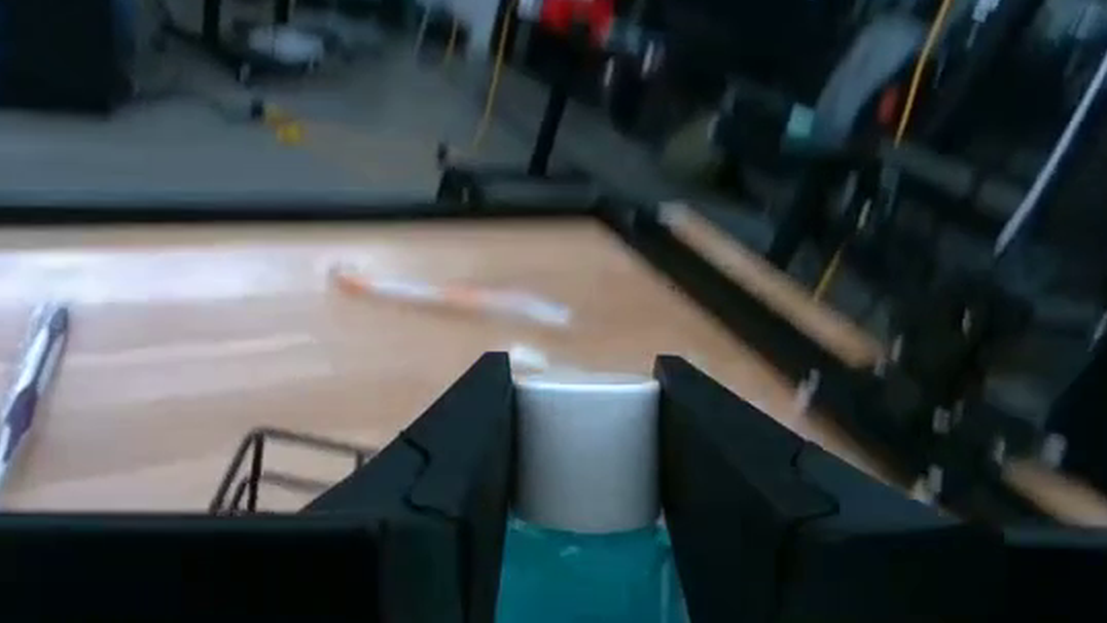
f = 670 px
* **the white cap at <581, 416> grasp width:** 1.9 centimetres
